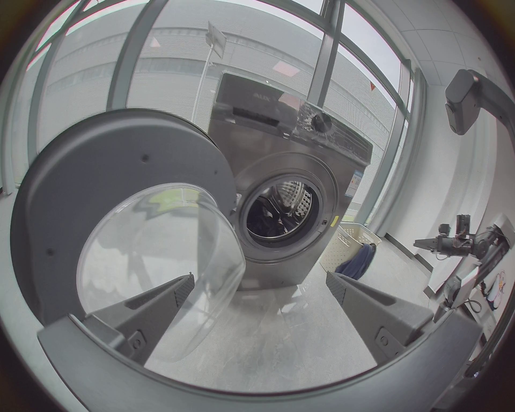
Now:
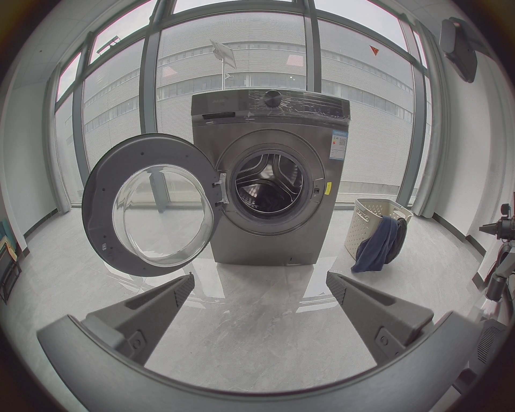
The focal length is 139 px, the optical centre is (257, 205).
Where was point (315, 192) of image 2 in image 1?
[323, 223]
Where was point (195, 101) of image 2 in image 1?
[227, 84]
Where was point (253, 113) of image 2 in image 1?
[298, 131]
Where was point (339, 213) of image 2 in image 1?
hidden
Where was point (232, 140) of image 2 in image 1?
[263, 155]
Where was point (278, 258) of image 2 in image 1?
[270, 282]
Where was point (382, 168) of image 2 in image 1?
hidden
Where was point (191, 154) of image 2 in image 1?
[220, 170]
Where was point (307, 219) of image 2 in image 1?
[308, 247]
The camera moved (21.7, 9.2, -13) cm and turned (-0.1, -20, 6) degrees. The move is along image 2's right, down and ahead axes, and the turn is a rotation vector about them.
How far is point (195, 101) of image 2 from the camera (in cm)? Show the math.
Same point in image 1: (227, 84)
Lens distortion: too large to triangulate
Depth ~ 40.2 cm
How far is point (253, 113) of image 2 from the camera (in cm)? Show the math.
Same point in image 1: (298, 131)
Lens distortion: too large to triangulate
Depth ~ 42.2 cm
